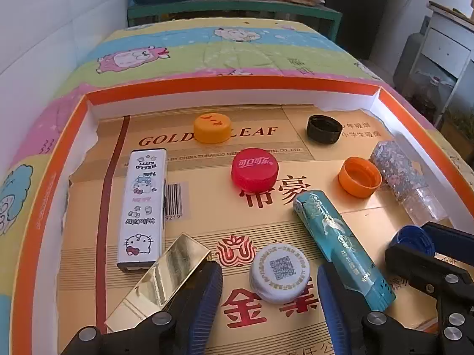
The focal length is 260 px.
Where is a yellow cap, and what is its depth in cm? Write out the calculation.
Pixel: (212, 127)
Edges: (193, 128), (231, 128)
Apparent size = 231 - 193 = 38 px
Real size ≈ 2.9 cm
Distance = focal length * real size / apparent size = 260 * 2.9 / 38 = 19.8 cm
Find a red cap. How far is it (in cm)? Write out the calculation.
Pixel: (254, 165)
Edges: (231, 167), (277, 174)
Apparent size = sqrt((277 - 231)^2 + (174 - 167)^2) = 47 px
Real size ≈ 2.8 cm
Distance = focal length * real size / apparent size = 260 * 2.8 / 47 = 15.5 cm
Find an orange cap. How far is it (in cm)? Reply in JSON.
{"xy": [364, 175], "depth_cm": 18.5}
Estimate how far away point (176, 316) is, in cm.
7.8
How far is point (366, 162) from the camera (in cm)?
18.4
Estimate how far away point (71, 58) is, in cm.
28.5
